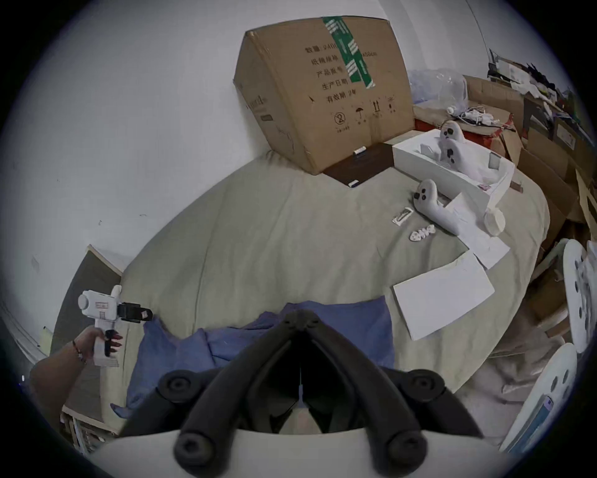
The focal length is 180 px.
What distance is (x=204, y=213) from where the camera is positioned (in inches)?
28.27

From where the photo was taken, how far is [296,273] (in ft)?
1.038

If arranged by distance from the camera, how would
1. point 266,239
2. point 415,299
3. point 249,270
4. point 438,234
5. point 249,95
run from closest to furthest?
point 415,299
point 438,234
point 249,270
point 266,239
point 249,95

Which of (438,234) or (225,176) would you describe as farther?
(225,176)

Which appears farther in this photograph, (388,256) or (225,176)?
(225,176)

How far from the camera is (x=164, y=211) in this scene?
914mm

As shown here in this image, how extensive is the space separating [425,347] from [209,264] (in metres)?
0.502

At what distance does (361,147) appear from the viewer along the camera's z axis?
1.751ft

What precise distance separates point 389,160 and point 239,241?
48.9cm

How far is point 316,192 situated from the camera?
0.467 m

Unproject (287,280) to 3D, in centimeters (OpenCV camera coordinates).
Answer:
(-2.1, 7.5, 31.5)

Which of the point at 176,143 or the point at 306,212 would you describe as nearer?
the point at 306,212

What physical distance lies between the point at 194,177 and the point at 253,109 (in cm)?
51.7

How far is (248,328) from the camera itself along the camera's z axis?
27.2cm

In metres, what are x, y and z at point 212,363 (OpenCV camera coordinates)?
(-0.152, 0.221, 0.238)

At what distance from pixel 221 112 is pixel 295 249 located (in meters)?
0.920

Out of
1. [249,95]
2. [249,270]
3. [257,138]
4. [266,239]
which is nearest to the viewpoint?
[249,270]

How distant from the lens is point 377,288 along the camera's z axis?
0.789 feet

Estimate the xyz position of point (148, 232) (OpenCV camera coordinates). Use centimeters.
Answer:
(-102.8, -4.3, 92.4)

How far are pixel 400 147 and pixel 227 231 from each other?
1.782 feet

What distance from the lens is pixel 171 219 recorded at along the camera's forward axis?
95.5 centimetres

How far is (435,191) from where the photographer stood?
0.256 metres

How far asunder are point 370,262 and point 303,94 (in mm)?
457
